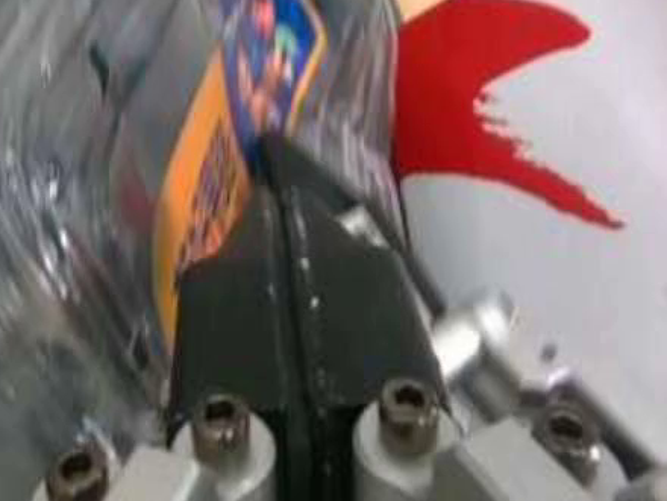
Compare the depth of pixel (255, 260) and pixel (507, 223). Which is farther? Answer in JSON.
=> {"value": "pixel (507, 223)"}
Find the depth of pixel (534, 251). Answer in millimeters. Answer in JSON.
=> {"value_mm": 298}
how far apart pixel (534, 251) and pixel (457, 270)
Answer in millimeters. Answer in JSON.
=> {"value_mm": 33}
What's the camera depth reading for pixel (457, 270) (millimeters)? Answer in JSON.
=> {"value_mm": 318}
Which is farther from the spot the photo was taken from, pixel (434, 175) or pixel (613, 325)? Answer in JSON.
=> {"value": "pixel (434, 175)"}
